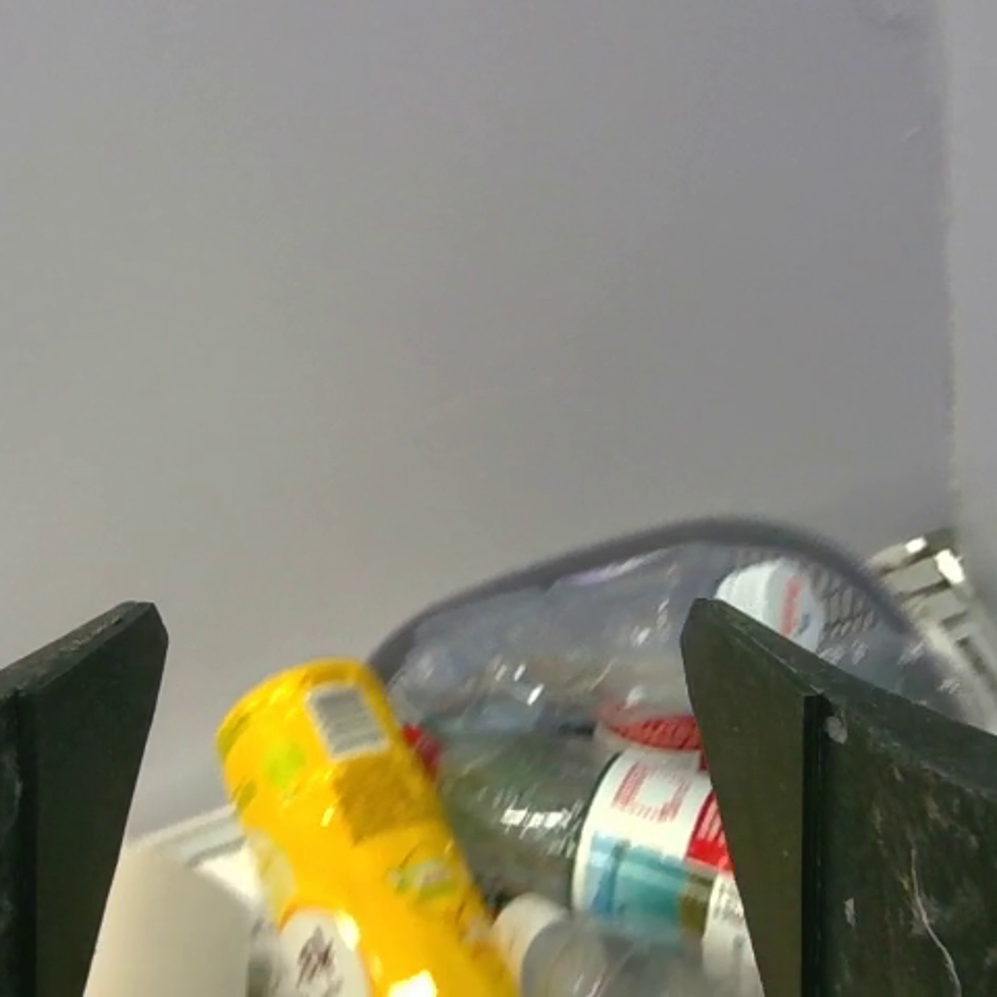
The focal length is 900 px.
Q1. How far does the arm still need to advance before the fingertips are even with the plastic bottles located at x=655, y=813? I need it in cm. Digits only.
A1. 3.0

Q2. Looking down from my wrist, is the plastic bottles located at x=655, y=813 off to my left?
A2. no

